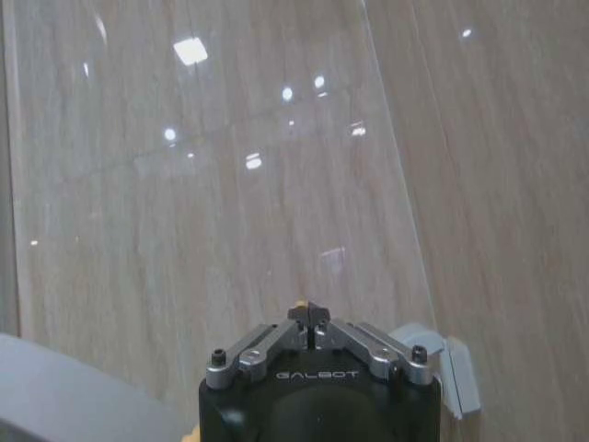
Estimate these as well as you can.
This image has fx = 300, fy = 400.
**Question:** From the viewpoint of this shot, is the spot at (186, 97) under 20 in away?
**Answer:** nope

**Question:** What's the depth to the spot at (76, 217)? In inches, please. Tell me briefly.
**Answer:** 28.7 in.

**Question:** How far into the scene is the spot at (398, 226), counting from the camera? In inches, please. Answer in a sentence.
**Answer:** The depth is 25.2 in.

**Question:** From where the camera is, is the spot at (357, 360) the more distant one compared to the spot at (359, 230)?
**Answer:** nope

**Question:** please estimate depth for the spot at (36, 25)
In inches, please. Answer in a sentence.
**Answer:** It's about 31.3 in away.

